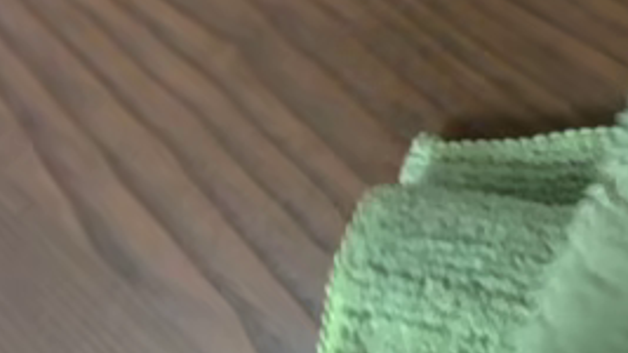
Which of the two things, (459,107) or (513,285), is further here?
(459,107)

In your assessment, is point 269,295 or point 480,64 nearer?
point 480,64

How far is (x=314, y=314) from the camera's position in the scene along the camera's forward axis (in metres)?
0.18

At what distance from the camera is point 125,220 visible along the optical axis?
0.728 feet

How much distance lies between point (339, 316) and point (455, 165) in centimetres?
3.9

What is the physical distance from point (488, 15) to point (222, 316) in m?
0.10

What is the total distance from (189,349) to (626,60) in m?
0.13

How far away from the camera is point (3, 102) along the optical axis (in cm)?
25.4

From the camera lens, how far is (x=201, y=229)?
20.6 centimetres

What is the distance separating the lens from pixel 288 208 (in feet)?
0.63

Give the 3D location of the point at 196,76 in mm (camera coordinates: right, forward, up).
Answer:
(-29, 212, 25)

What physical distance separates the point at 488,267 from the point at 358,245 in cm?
2.4

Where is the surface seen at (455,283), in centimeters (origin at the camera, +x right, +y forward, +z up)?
(2.4, 12.7, -1.8)

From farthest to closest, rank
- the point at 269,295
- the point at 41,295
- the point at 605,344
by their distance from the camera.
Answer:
the point at 41,295 > the point at 269,295 > the point at 605,344

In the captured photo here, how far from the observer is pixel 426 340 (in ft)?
0.41

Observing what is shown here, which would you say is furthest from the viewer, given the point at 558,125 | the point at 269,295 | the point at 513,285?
the point at 269,295

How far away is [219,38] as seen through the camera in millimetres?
209

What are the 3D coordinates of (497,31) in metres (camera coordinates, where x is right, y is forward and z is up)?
(0.040, 0.165, 0.031)

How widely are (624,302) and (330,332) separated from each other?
6.1 cm

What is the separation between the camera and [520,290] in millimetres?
117

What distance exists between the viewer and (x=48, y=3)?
247 mm
